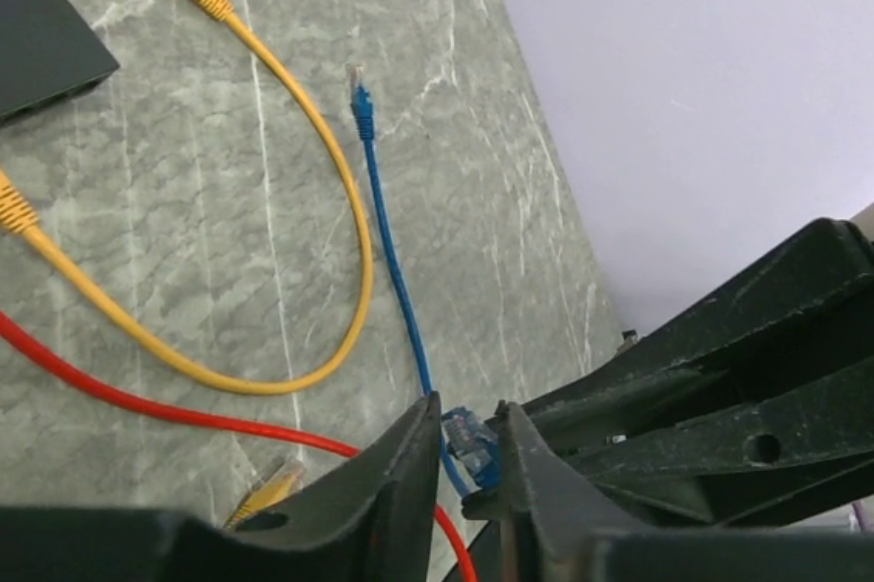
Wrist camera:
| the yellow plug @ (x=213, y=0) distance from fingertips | 29.5 cm |
